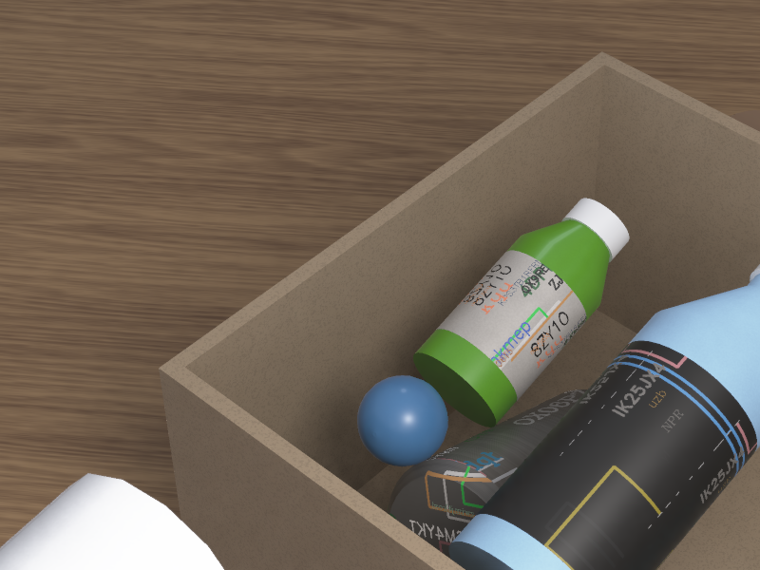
What's the depth of the ball seen at (402, 421) in this frame? Answer in inches.
Depth: 31.4 inches.
depth of the bottle seen at (522, 313)
Answer in inches.
That's 33.0 inches.
camera to the point at (750, 148) distance pls
Answer in inches.
Depth: 35.3 inches.
Estimate how far from the lens the point at (610, 229) is. Answer in inches.
That's 34.1 inches.
Find the distance between the point at (615, 265) and the camera. Answer in inches.
That's 40.0 inches.
Which is farther out, the point at (587, 370) or the point at (373, 83)?
The point at (373, 83), by depth.
